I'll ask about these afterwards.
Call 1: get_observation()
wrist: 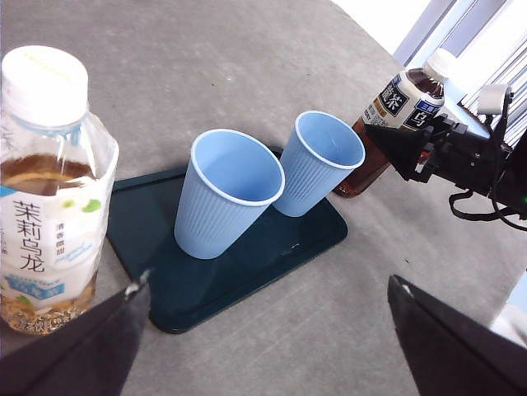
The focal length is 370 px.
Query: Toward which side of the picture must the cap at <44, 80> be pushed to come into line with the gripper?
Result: right
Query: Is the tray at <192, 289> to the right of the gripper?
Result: nope
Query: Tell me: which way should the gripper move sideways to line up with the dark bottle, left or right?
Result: right
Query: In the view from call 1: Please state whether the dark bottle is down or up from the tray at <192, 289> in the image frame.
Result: up
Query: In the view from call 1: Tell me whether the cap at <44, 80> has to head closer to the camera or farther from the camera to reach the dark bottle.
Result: farther
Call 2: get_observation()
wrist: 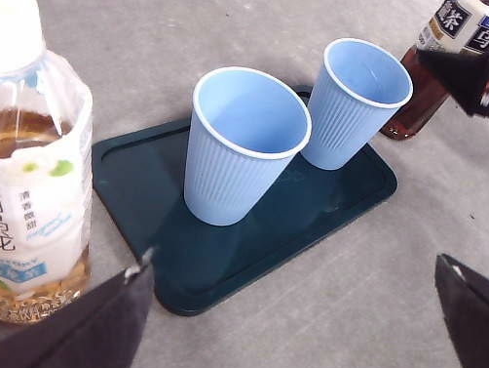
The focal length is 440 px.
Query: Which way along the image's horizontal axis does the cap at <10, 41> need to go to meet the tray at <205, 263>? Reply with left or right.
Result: right
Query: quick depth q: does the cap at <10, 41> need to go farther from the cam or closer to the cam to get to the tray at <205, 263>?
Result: farther
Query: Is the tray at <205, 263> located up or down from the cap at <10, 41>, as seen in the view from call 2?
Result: down
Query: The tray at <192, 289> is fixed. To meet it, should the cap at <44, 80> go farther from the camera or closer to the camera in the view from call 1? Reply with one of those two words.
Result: farther
